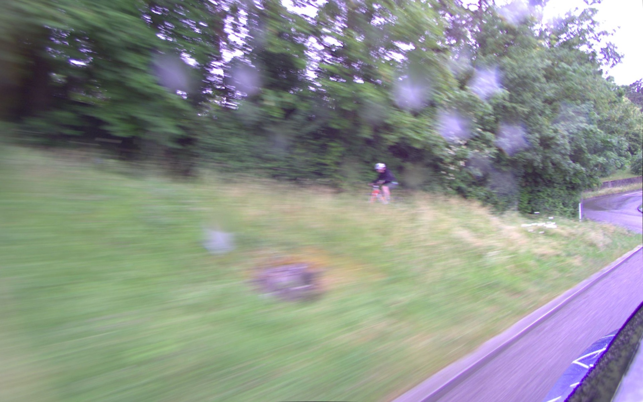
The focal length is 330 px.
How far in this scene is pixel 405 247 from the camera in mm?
6646

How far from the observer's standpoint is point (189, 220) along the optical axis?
5.17 m

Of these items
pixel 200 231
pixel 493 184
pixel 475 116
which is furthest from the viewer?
pixel 493 184

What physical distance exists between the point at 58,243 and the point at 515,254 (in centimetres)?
732

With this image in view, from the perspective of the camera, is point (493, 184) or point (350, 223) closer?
point (350, 223)

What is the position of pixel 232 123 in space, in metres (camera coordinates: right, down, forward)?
(-2.67, -2.24, 10.51)

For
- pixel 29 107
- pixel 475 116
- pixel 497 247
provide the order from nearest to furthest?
pixel 497 247 → pixel 29 107 → pixel 475 116

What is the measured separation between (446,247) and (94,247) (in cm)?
553

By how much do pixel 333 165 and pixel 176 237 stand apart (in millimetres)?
8187

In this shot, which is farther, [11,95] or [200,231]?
[11,95]

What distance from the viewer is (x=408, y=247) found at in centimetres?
672

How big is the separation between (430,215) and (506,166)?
363 inches

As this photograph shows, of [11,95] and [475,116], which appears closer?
[11,95]

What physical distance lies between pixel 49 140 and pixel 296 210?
852 cm

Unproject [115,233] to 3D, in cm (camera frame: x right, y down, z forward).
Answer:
(-267, 46, 440)

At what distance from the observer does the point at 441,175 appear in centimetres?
1447

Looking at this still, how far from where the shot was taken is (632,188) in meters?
40.4

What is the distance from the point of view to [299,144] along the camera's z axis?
1122 centimetres

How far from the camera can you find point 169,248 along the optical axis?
4.49 metres

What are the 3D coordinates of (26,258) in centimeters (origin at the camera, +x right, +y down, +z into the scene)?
(-298, 61, 340)

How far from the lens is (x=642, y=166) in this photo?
44.9m

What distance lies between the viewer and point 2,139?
780 centimetres

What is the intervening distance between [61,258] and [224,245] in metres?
1.99
